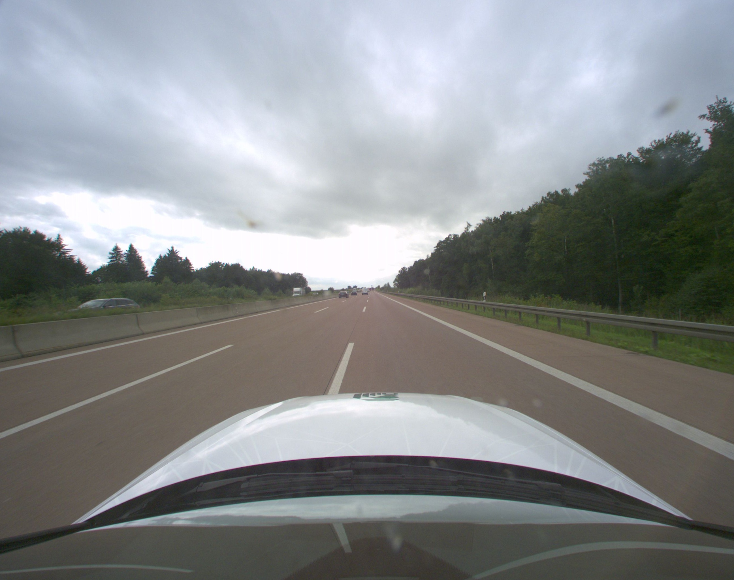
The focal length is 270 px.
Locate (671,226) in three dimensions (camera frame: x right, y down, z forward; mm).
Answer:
(41746, -8563, 38268)

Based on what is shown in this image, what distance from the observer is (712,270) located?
2695cm

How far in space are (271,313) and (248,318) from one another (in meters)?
3.75

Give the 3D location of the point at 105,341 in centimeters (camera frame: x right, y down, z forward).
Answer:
(-862, 170, 888)

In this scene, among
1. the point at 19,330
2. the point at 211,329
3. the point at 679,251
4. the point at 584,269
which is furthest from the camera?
the point at 584,269

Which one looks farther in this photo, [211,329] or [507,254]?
[507,254]

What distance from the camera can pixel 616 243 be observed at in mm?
45634

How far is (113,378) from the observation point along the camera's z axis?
5.03 metres

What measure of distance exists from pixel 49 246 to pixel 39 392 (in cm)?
9706

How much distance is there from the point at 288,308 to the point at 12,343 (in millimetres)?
17971

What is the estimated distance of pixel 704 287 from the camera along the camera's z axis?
26925 mm

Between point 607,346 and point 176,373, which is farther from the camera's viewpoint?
point 607,346

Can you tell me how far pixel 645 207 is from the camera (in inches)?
1632

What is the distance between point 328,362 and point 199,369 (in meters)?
2.54

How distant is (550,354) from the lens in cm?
620

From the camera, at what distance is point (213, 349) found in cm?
741

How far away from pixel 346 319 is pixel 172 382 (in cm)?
1004

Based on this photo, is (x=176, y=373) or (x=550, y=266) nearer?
(x=176, y=373)

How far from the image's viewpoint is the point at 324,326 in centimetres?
1196

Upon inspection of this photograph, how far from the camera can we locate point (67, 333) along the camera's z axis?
7.97 m

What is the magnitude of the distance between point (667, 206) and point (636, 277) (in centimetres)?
1452

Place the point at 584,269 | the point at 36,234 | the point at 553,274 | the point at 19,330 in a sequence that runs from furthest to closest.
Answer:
the point at 36,234, the point at 553,274, the point at 584,269, the point at 19,330

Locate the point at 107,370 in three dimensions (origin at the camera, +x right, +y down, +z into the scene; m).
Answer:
(-5.39, 1.64, 5.59)
